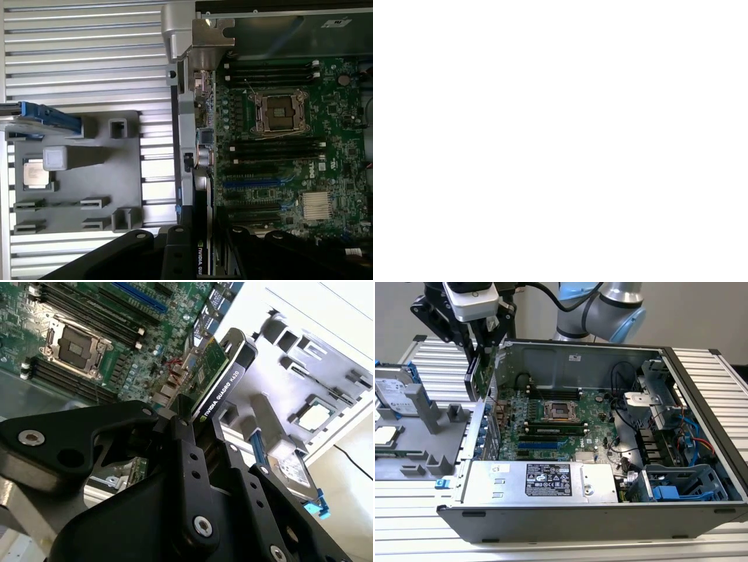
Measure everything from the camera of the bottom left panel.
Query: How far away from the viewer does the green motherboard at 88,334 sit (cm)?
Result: Approx. 33.8 centimetres
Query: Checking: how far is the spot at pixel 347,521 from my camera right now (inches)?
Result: Approx. 80.8 inches
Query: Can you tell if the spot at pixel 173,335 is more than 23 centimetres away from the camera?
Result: Yep
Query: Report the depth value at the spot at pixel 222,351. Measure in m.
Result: Approx. 0.133 metres
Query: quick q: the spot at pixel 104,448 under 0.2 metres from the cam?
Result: Yep
